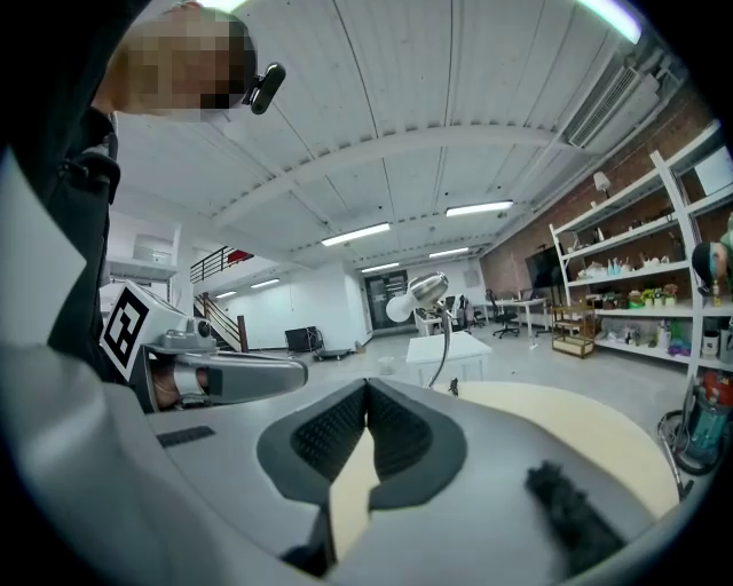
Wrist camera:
The z-distance from the camera to the lamp at (420, 297) is 0.31 meters.
The spot at (255, 327) sits 5.42 meters from the camera.
The camera's distance to the spot at (251, 274) is greater than its distance to the spot at (407, 177) by 2.16 meters.
